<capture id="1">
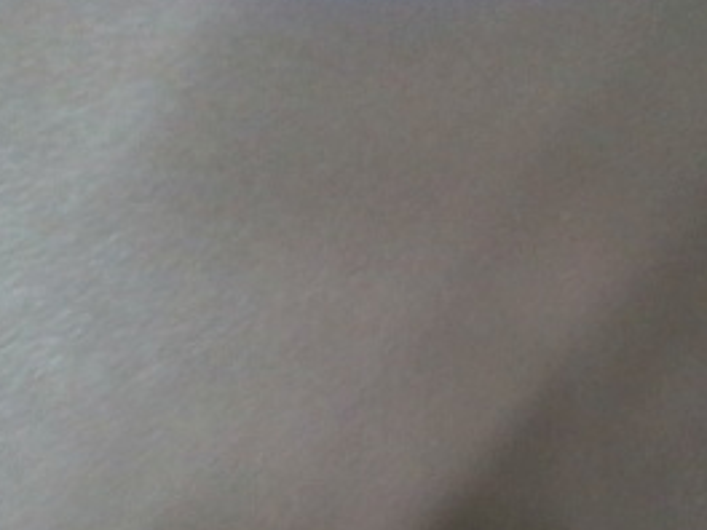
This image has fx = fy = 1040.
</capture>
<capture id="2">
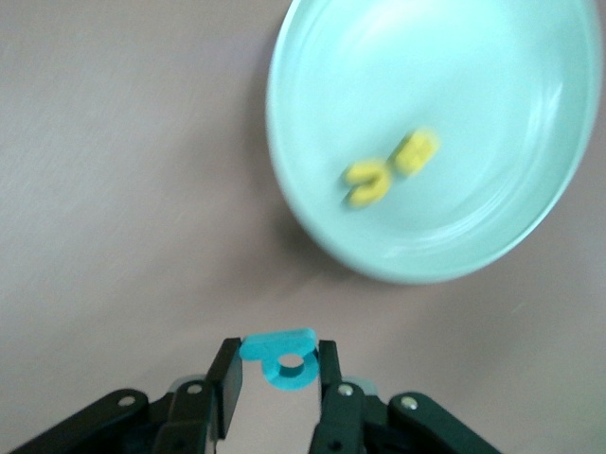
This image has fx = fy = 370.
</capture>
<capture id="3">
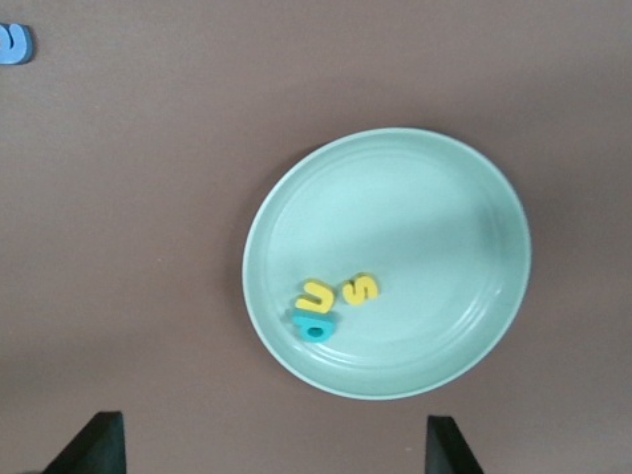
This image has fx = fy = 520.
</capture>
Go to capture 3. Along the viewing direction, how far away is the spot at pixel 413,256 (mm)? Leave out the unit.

374

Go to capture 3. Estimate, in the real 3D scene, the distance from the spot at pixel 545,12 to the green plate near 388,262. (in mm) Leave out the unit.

196

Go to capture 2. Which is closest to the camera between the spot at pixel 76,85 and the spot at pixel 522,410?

spot at pixel 76,85

